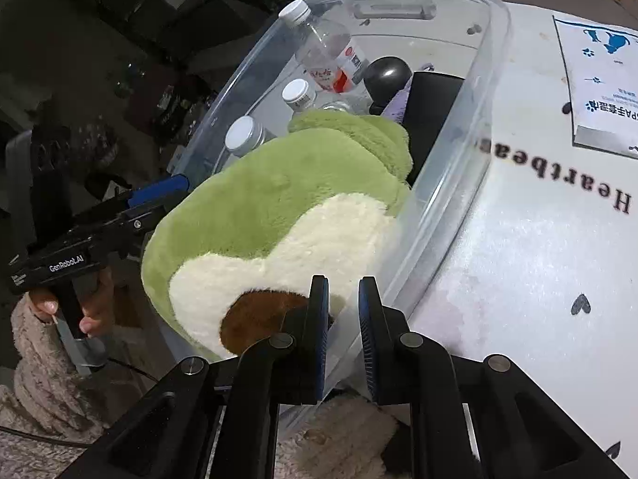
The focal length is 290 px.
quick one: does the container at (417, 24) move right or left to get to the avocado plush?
left

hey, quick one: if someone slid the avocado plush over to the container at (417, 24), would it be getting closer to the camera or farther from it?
farther

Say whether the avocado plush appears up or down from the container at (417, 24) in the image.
down

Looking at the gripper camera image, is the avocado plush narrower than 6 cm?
no

